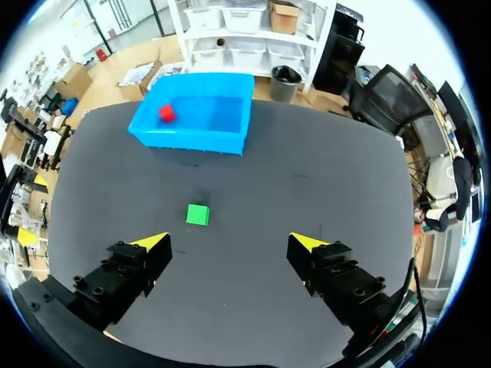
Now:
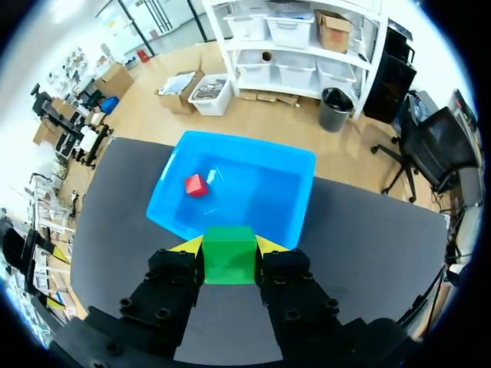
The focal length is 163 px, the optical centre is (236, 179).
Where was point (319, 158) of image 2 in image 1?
hidden
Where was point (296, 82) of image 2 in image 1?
[248, 63]
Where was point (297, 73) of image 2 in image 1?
[248, 55]
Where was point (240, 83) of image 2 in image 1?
[195, 68]
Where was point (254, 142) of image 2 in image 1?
[210, 75]
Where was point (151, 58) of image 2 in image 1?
[109, 57]
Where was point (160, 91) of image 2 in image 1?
[121, 83]
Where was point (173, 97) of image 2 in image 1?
[133, 87]
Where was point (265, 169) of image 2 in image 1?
[219, 98]
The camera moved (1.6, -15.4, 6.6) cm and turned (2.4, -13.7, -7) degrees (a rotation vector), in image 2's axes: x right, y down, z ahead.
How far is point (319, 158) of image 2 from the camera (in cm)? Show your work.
Match in image 1: hidden, so can't triangulate
Depth ≈ 100.5 cm
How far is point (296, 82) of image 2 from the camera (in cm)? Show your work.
Match in image 1: (248, 63)
Lens distortion: too large to triangulate
Depth ≈ 103.3 cm
